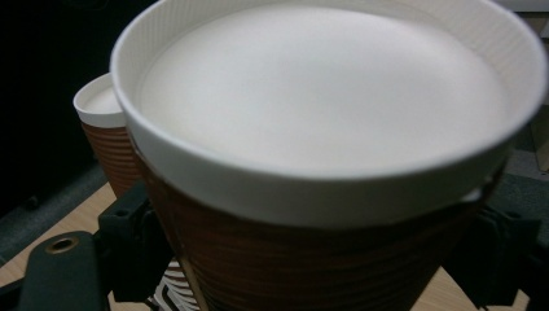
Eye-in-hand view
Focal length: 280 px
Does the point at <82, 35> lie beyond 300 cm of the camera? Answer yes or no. no
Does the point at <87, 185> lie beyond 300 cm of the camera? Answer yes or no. no
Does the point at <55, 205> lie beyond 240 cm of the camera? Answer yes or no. no
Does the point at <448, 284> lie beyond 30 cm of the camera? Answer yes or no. yes
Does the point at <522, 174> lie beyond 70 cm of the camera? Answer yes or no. yes
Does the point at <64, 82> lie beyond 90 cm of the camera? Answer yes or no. yes
